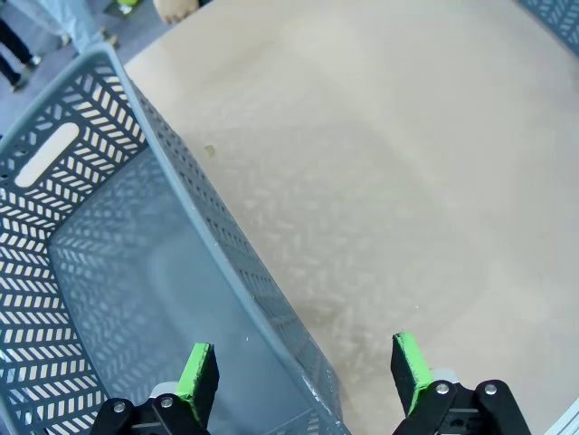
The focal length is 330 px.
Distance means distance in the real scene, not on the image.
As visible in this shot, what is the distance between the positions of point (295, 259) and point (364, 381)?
0.109m

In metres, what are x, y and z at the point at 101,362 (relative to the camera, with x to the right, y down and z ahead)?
(-0.181, 0.138, 0.260)

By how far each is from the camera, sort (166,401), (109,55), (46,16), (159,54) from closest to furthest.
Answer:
(166,401) → (109,55) → (159,54) → (46,16)

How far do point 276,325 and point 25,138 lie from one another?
0.241 m

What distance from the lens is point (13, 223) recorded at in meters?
0.245

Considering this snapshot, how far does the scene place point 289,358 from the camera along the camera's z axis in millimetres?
121

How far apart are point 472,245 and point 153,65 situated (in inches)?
14.80

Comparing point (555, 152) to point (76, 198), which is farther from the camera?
point (76, 198)

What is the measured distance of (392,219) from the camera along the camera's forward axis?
248 millimetres

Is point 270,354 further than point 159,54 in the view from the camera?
No

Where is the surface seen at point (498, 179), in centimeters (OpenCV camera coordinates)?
(17.8, -3.4, 23.8)

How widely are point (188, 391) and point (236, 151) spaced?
0.226 metres

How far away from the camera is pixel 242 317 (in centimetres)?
24.9

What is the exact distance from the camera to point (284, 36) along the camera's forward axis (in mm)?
305

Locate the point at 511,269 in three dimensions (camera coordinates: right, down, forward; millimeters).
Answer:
(180, 40, 221)

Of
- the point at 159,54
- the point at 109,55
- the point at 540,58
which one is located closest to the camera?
the point at 109,55

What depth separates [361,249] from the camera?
24.8cm

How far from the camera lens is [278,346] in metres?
0.122

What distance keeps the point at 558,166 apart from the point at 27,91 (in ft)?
8.965

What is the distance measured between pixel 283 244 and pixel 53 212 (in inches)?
9.46

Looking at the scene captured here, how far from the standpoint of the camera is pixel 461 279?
8.99 inches

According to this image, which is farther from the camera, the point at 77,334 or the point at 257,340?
the point at 77,334

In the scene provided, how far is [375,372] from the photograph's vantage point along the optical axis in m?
0.226
